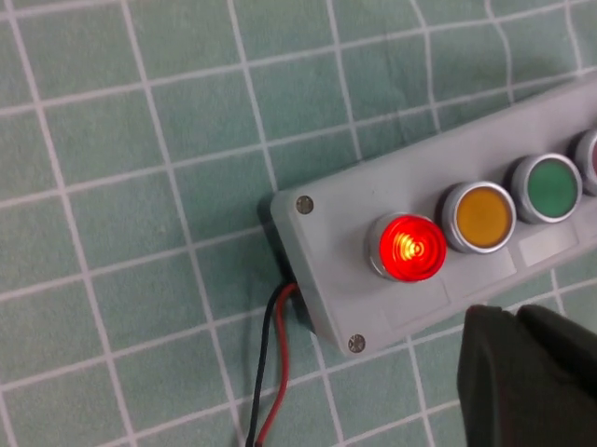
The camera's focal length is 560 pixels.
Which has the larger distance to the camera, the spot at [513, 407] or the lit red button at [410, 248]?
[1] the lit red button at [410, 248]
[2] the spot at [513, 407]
[1] the lit red button at [410, 248]
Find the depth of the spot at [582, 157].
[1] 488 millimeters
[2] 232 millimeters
[2] 232 millimeters
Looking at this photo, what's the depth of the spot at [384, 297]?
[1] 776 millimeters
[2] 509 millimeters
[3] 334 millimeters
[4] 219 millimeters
[4] 219 millimeters
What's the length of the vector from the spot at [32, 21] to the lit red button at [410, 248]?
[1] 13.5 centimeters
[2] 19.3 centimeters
[2] 19.3 centimeters
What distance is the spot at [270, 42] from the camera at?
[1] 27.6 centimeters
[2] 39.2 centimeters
[1] 27.6 centimeters
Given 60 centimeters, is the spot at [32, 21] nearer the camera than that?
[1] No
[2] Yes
[2] Yes
